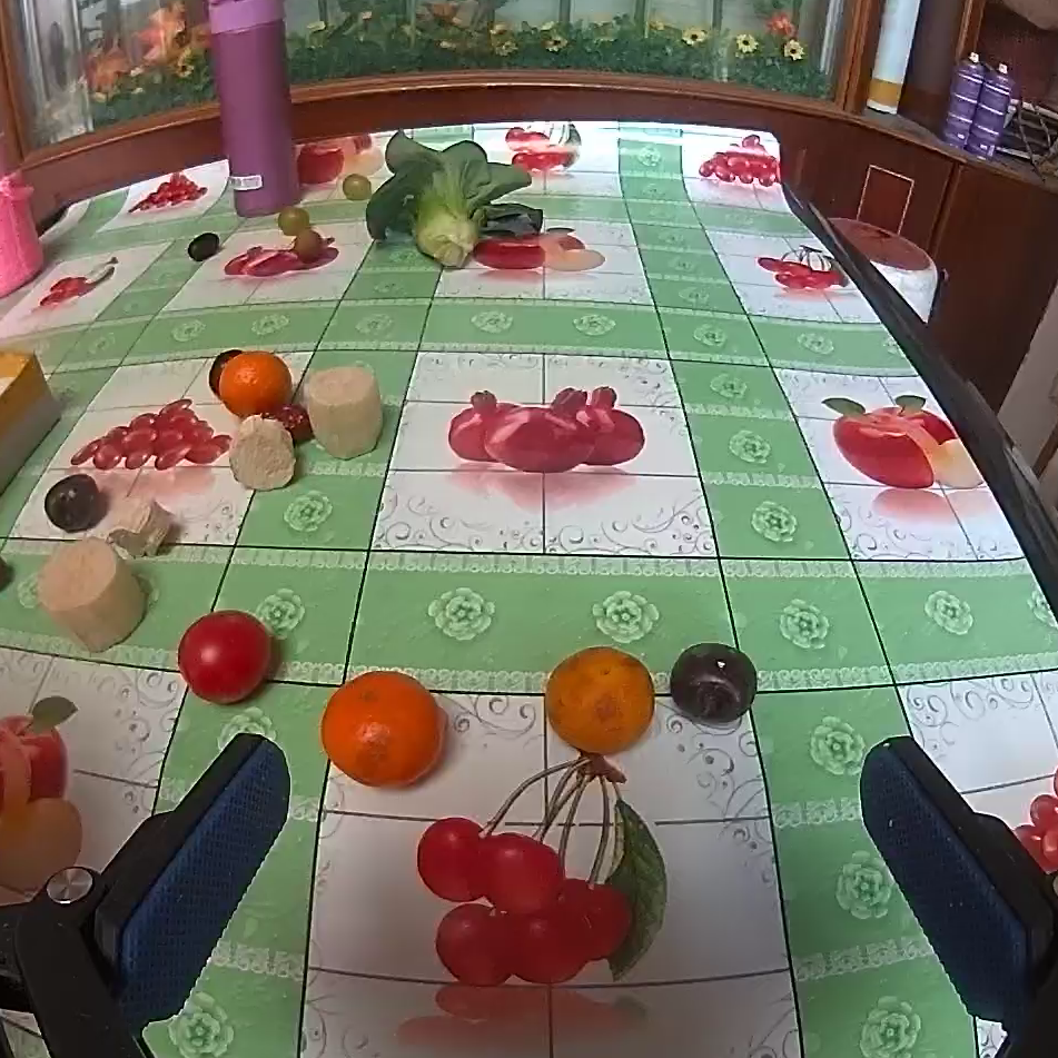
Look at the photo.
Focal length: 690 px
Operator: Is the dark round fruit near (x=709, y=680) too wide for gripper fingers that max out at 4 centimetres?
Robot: Nope
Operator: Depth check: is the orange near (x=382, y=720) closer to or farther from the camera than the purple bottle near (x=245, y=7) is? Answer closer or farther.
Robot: closer
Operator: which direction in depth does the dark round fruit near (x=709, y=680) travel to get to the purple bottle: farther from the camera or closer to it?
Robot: farther
